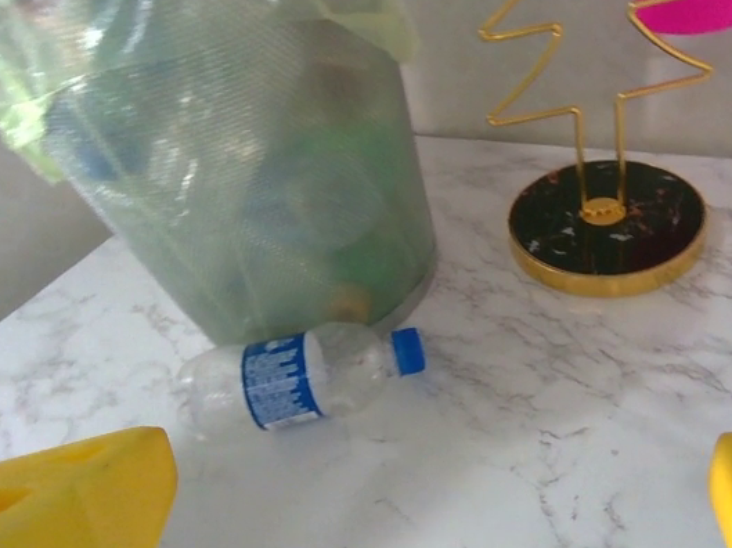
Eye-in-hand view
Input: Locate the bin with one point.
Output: <231, 148>
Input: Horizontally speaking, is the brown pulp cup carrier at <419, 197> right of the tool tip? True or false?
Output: This image doesn't seem to have a brown pulp cup carrier in it.
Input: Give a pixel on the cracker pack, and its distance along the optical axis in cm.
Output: The camera can't see the cracker pack from here.
